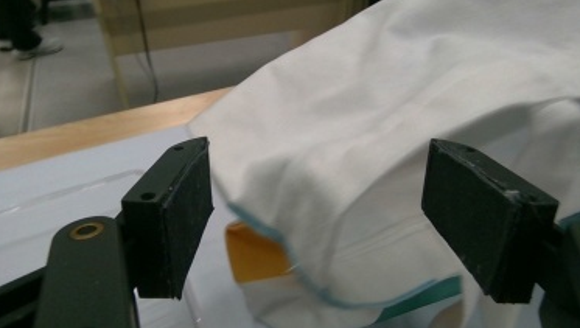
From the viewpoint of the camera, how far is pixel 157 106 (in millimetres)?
466

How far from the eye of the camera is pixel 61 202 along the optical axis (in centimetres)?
30.8

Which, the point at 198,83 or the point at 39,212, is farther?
the point at 198,83

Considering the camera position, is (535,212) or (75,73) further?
(75,73)

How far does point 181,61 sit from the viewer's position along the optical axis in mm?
2169

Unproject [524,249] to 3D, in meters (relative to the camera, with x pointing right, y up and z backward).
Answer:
(0.050, -0.018, -0.073)

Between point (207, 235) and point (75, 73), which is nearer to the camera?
point (207, 235)

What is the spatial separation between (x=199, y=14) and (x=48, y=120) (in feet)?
2.95

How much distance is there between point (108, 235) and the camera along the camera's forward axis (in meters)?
0.07

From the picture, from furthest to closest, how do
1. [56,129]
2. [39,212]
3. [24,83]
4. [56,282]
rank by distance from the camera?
[24,83]
[56,129]
[39,212]
[56,282]

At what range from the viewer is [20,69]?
77.63 inches

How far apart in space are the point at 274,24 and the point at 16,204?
5.113ft

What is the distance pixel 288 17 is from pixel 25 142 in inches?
59.31

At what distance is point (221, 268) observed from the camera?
0.26m

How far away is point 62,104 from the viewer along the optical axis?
169.5 centimetres

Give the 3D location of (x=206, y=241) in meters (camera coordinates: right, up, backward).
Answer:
(-0.069, -0.064, -0.279)

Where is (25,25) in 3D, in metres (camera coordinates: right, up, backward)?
(-1.614, 0.845, -1.996)

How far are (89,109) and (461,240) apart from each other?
1.92m

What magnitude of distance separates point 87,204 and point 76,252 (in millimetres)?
287

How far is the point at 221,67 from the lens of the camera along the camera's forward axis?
6.944 ft

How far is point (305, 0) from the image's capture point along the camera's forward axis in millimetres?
1669

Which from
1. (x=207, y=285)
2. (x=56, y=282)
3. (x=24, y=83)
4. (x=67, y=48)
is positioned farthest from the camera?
(x=67, y=48)

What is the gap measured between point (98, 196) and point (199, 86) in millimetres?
1726
